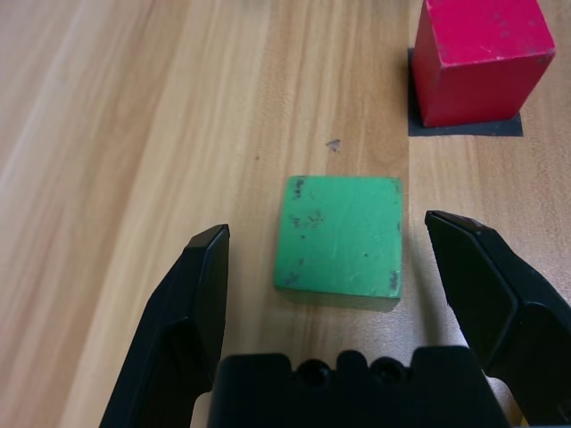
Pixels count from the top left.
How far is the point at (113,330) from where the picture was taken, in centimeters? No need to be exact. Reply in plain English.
Maybe 16 centimeters.

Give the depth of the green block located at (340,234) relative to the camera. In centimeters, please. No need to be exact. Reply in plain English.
Around 12 centimeters.

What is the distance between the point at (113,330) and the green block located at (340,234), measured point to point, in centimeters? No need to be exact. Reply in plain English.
I'd say 12 centimeters.

